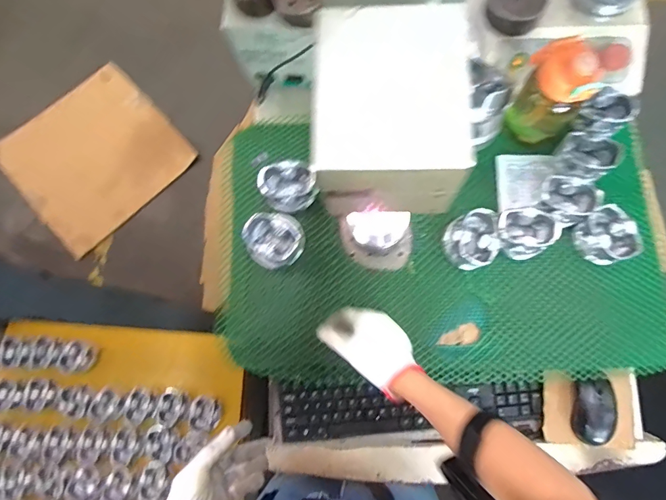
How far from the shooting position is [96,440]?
39.06 inches

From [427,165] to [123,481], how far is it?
1081 millimetres

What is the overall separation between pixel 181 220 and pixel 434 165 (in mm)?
1381

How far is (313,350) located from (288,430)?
15.9cm

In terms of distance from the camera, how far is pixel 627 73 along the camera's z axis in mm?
627

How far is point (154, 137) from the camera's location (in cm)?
151.0

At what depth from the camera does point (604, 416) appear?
58.5cm

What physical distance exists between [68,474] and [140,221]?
0.783 m

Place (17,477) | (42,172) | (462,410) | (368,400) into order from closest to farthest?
1. (462,410)
2. (368,400)
3. (17,477)
4. (42,172)

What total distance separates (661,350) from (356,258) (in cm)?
46.9

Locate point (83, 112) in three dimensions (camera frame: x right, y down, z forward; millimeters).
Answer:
(-900, -500, 1525)

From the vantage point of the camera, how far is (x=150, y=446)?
98.0 centimetres

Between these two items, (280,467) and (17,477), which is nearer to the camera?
(280,467)

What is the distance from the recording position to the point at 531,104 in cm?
59.9

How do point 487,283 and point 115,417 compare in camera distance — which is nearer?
point 487,283

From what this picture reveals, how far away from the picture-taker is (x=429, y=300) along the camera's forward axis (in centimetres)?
60.0

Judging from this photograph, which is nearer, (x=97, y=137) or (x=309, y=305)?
(x=309, y=305)

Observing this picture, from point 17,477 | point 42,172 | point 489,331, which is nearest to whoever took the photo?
point 489,331

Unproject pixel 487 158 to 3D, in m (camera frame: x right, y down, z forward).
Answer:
(0.266, -0.156, 0.681)

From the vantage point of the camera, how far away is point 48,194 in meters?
1.474

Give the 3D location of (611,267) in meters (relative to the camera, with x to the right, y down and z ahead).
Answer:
(0.424, 0.027, 0.593)

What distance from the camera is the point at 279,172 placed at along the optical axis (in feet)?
2.066

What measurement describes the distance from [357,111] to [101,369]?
107.5 cm
